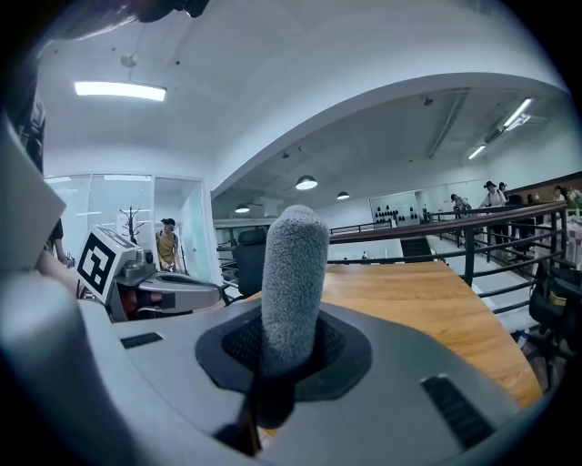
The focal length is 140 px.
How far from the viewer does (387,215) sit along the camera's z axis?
5.130 meters

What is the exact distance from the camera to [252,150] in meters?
1.753

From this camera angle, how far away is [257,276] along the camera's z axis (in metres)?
1.430

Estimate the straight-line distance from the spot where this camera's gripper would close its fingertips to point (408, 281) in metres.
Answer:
0.746

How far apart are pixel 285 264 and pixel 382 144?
15.675 ft

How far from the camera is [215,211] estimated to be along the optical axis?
4.641 meters

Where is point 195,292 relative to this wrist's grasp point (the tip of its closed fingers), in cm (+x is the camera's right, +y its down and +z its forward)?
(-11.4, 2.5, 3.5)

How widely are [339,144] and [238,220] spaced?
14.257ft

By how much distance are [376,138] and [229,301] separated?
15.538 feet

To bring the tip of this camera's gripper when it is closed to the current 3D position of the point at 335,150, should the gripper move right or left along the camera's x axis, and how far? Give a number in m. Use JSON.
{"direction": "right", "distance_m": 1.263}

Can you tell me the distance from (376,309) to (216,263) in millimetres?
2803

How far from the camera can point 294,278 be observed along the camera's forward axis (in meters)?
0.065

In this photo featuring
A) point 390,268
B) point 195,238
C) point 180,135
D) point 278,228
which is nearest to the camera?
point 278,228

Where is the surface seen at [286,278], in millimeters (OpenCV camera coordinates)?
(-2, 24, 65)

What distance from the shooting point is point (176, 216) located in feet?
10.024

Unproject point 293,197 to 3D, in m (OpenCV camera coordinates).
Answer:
(0.070, -1.415, 5.771)

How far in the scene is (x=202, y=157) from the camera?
2317 mm

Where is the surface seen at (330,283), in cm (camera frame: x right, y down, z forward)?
(21.8, 30.0, 72.5)

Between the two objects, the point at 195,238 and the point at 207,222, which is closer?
the point at 207,222

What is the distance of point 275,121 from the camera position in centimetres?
145.9

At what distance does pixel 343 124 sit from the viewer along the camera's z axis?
2586mm

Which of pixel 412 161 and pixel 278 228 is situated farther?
pixel 412 161

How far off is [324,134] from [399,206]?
436.6cm

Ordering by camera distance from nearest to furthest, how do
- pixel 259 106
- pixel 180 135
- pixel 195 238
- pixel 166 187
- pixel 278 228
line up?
pixel 278 228, pixel 259 106, pixel 180 135, pixel 166 187, pixel 195 238

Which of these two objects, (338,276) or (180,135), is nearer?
(338,276)

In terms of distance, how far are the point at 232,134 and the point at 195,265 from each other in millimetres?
3089

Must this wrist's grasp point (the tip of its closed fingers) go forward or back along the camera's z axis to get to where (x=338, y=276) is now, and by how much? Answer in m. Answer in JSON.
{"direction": "forward", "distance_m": 0.700}
